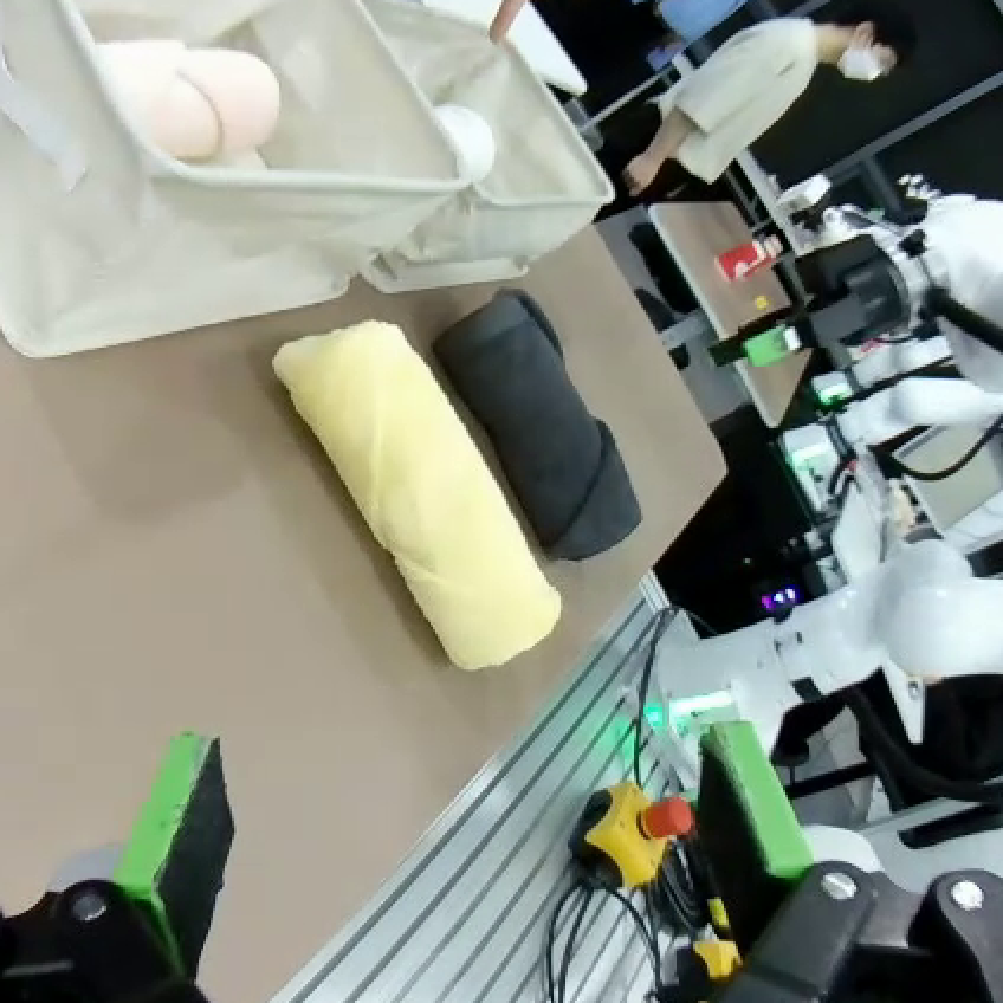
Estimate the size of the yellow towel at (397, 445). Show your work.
Actual size ≈ 21.1 cm
Edge pixels: (329, 334), (522, 649)
Size in pixels = √((522 - 329)² + (649 - 334)²) = 369 px
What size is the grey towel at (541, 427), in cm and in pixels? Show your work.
Actual size ≈ 20.2 cm
Edge pixels: (478, 313), (608, 547)
Size in pixels = √((608 - 478)² + (547 - 313)²) = 268 px
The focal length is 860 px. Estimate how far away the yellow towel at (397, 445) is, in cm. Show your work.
Distance = focal length · actual size / size in pixels = 860 · 21.1 / 369 = 49.2 cm
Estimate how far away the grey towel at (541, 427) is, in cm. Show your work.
Distance = focal length · actual size / size in pixels = 860 · 20.2 / 268 = 64.8 cm
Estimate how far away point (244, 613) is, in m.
0.424
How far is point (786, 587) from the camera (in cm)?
200.3
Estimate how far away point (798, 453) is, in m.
1.880
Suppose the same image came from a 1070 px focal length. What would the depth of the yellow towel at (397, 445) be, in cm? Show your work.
Distance = focal length · actual size / size in pixels = 1070 · 21.1 / 369 = 61.2 cm
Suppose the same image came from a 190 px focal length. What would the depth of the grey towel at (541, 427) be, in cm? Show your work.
Distance = focal length · actual size / size in pixels = 190 · 20.2 / 268 = 14.3 cm
